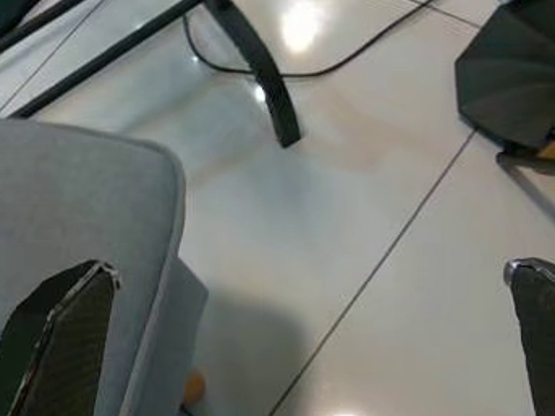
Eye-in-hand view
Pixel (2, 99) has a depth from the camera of 0.92 metres.
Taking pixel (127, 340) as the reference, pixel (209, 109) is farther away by 0.51 metres.
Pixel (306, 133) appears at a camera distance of 0.81 metres.
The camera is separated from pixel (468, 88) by 0.78 metres.
